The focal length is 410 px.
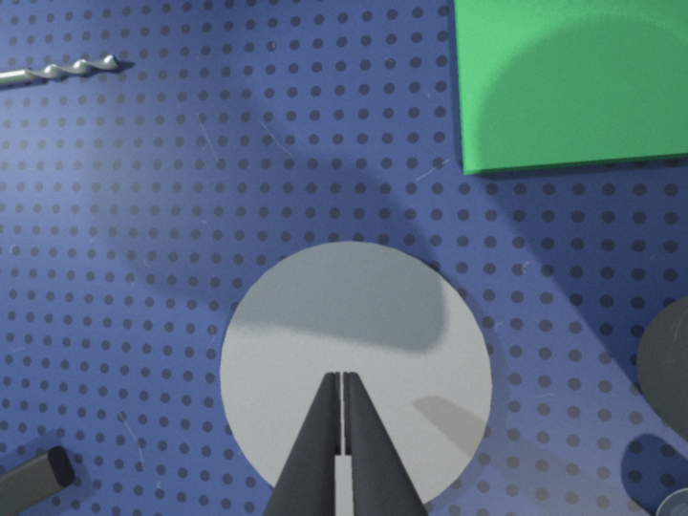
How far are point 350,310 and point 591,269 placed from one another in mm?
87

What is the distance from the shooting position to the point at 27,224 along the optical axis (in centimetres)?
18.6

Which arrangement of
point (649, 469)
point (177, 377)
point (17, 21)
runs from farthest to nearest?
1. point (17, 21)
2. point (177, 377)
3. point (649, 469)

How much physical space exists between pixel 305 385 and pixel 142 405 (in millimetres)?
73

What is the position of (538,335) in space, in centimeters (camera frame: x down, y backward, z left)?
(2.8, -14.6, -7.0)

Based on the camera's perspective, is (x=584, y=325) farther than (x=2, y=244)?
No

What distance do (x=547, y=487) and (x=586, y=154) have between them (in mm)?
117

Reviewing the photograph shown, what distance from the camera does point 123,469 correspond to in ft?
0.565

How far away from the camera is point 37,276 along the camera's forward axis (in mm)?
183

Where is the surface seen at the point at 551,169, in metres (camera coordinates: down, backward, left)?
(-0.032, -0.147, -0.075)

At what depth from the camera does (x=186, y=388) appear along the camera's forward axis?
0.169 m

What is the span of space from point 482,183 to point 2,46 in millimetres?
228

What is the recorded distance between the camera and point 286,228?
16.4 centimetres

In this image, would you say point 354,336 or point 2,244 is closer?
point 354,336

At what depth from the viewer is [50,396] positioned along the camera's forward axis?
180mm

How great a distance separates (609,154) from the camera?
0.454 feet

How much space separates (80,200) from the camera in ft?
0.595
